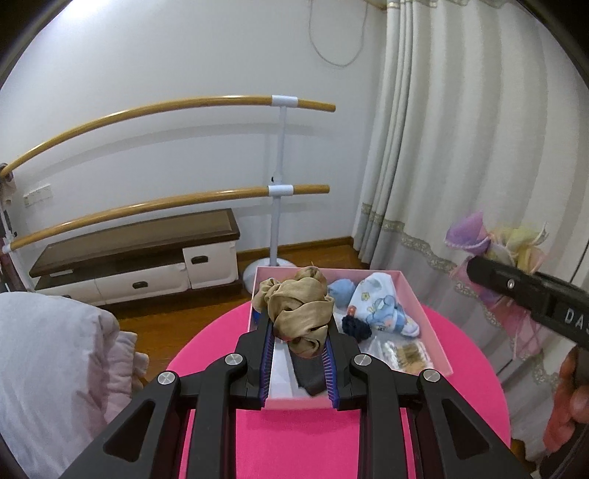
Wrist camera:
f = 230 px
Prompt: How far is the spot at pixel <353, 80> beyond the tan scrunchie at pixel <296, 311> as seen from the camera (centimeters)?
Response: 104.0 centimetres

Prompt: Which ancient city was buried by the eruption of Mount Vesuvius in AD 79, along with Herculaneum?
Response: Pompeii

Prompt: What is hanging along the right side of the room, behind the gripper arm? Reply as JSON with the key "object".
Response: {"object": "curtain"}

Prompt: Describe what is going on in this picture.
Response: A black gripper holds a crumpled tan piece of fabric above a pink box of small items on a bright pink surface, in a room with wooden rails along the wall.

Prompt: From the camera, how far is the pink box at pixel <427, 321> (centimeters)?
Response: 32.5 centimetres

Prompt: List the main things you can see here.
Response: Gripper, tan fabric, pink box, pink table, wooden rails, drawers, curtain, hand

